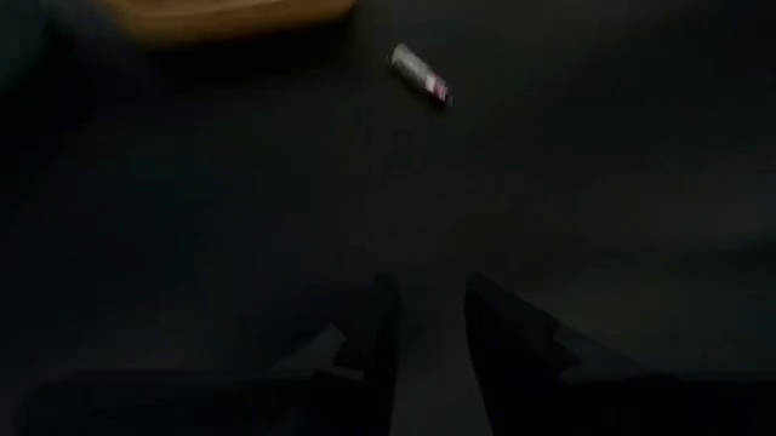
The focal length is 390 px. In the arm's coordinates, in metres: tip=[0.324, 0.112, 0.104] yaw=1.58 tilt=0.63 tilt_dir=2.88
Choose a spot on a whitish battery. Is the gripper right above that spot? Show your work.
Whitish battery: at (421, 73)
Going straight down, the gripper lands at: (374, 305)
Gap right in the picture ≈ 0.026 m
Gap up in the picture ≈ 0.138 m
Picture right, in the arm's axes = (cos(yaw), sin(yaw)) = (cos(1.58), sin(1.58)) = (-0.009, 1.000)
Picture up, in the arm's axes = (-sin(yaw), cos(yaw)) = (-1.000, -0.009)
Move = gap right * picture right + gap up * picture up = 0.026 * (-0.009, 1.000) + 0.138 * (-1.000, -0.009) = (-0.138, 0.025) m
Goal = tip + move = (0.324, 0.112) + (-0.138, 0.025) = (0.186, 0.137) m
Length of the move = sqrt((-0.138)^2 + 0.025^2) = 0.140 m
Lined up (within 0.02 m)? 0.140 >= 0.02, so no
